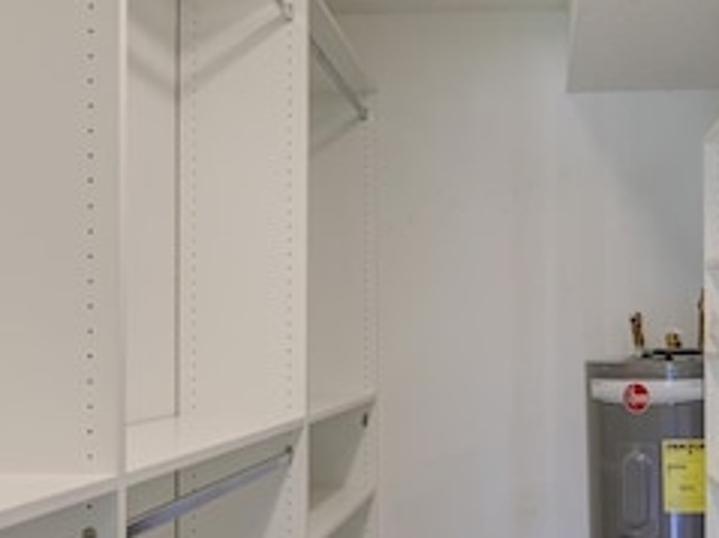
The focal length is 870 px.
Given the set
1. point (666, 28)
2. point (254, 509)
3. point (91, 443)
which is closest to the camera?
point (91, 443)

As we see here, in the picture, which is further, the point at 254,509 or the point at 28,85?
the point at 254,509

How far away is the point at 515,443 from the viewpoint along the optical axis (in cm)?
284

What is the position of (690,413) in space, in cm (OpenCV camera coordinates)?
(88, 39, 223)

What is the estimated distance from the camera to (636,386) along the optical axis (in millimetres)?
2279

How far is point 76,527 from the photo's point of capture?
1109 millimetres

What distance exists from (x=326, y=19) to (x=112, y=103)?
130cm

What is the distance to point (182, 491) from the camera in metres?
1.87

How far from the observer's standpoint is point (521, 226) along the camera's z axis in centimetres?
291

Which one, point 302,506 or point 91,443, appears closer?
point 91,443

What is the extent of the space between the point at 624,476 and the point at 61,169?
5.61 feet

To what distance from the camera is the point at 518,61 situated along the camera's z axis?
2.96 meters

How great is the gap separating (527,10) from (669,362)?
1.33 metres

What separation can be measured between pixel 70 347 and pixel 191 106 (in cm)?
112

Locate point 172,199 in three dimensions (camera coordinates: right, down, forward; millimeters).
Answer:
(-428, -152, 2077)

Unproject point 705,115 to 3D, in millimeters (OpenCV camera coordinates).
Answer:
(1150, -498, 2864)

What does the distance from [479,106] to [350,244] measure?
639 millimetres

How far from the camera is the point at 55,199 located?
1.14 metres

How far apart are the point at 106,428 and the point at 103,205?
279 mm

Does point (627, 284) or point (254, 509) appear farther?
point (627, 284)

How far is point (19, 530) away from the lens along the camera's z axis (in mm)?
1080

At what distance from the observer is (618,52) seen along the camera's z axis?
2523 millimetres

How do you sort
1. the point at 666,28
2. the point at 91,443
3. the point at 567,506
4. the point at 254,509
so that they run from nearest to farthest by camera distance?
the point at 91,443
the point at 254,509
the point at 666,28
the point at 567,506
